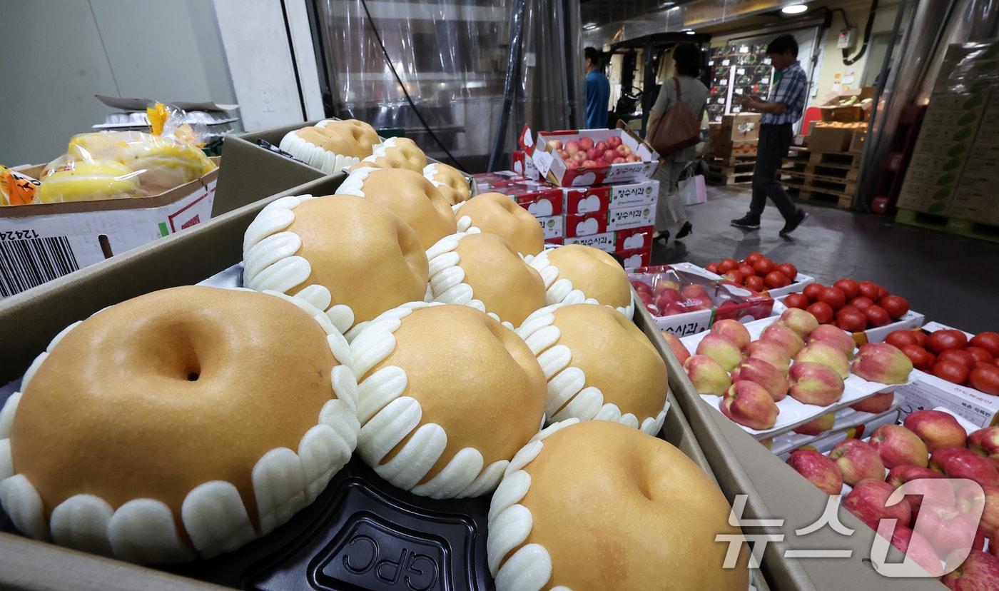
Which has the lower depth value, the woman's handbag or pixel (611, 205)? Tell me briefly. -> The nearer one is pixel (611, 205).
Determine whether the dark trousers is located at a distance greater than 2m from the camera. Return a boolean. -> true
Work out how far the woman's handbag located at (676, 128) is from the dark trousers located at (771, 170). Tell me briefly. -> It's about 1.07m.
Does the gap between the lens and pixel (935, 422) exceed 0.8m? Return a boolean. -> true
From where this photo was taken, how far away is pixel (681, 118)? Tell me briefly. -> I'd estimate 3.82m.
